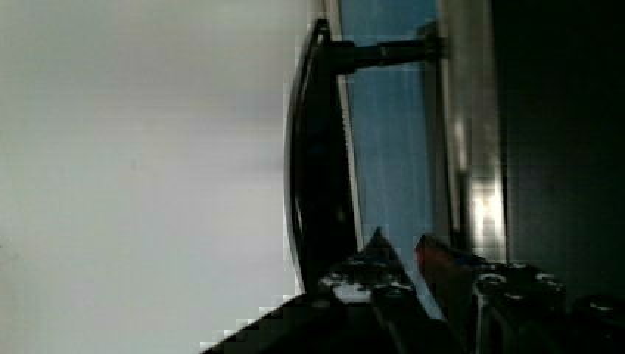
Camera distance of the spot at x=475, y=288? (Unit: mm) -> 124mm
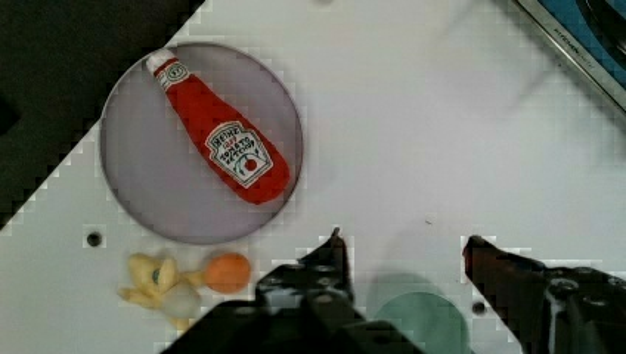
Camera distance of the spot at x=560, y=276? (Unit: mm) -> 128mm
